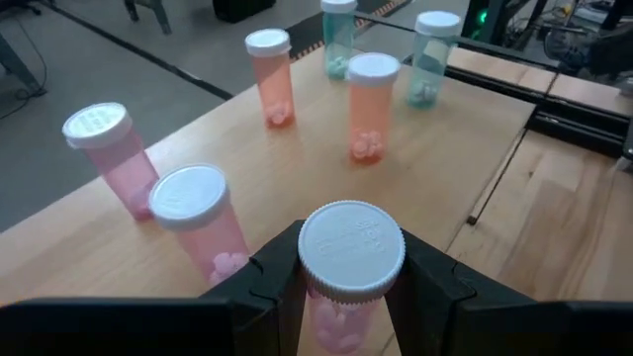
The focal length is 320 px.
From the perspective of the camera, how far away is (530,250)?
316 millimetres

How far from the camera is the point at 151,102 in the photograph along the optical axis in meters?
2.026

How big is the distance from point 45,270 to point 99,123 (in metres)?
0.083

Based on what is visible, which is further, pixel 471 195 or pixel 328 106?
pixel 328 106

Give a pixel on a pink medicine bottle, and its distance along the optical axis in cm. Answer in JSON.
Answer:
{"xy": [348, 272], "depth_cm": 7.5}

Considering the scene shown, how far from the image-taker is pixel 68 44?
2.693m

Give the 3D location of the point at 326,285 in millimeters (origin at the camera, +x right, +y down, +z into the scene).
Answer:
(2, 24, 74)

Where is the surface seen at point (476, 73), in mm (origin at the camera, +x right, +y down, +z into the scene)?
(254, -173, 514)

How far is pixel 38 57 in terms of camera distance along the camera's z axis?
8.346 ft

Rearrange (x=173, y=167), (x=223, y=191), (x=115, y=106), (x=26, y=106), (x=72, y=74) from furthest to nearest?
(x=72, y=74) → (x=26, y=106) → (x=173, y=167) → (x=115, y=106) → (x=223, y=191)

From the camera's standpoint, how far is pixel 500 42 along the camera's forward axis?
5.502 feet

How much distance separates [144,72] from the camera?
229.8 centimetres

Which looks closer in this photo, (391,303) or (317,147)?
(391,303)

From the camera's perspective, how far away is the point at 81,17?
3154 mm

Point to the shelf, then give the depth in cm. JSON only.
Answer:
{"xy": [465, 109], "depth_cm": 23.4}

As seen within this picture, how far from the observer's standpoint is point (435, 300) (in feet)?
0.214

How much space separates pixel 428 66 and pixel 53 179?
196.2 centimetres

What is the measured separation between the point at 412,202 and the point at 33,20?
4.353 m

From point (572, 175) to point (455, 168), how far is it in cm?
29.0
